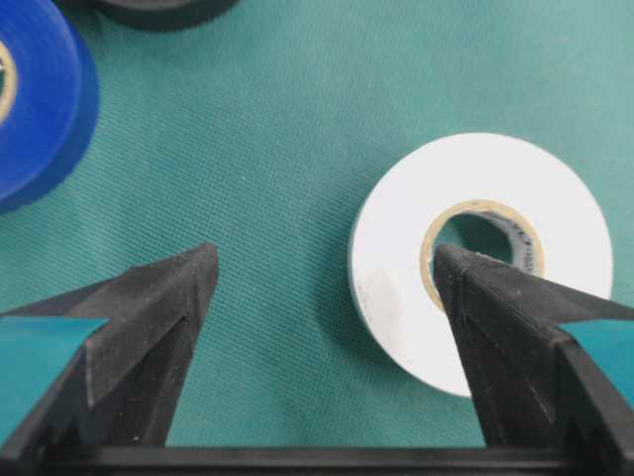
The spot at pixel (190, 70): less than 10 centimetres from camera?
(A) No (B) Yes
(A) No
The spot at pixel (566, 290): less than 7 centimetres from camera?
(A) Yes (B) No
(B) No
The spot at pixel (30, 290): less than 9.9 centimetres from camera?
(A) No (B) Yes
(A) No
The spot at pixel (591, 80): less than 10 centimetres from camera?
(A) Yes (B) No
(B) No
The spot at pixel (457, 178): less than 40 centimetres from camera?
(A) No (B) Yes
(B) Yes
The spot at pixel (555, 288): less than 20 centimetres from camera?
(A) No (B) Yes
(B) Yes
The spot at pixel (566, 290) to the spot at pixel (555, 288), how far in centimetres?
0.2 centimetres
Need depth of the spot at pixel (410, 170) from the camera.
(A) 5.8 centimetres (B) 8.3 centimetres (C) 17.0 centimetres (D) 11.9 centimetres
(C) 17.0 centimetres
